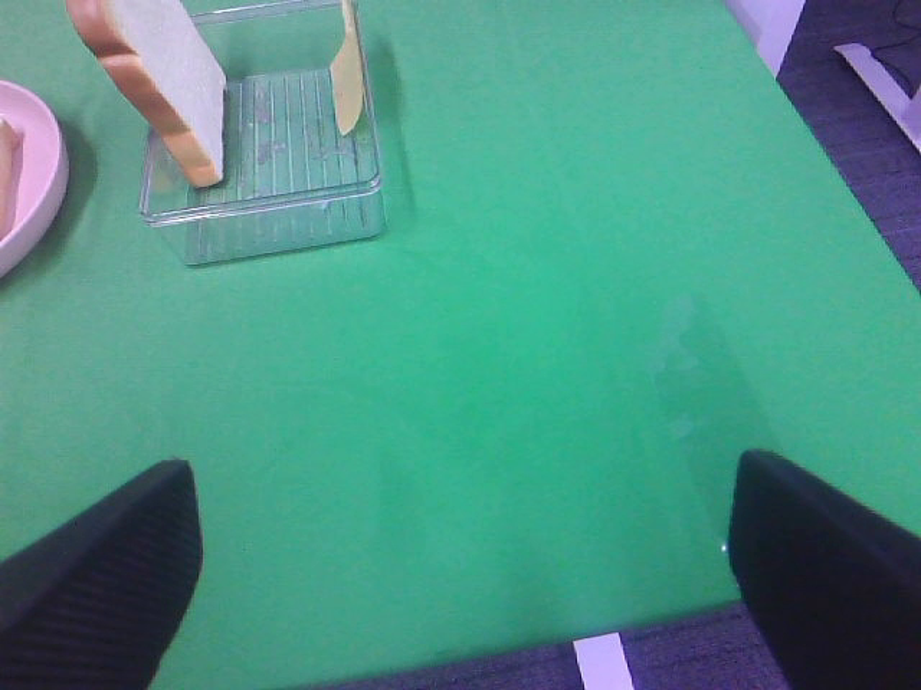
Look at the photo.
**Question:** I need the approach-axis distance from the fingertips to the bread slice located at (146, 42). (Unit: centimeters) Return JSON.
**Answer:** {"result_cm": 32.1}

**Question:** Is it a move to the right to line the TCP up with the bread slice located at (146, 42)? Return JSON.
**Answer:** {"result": false}

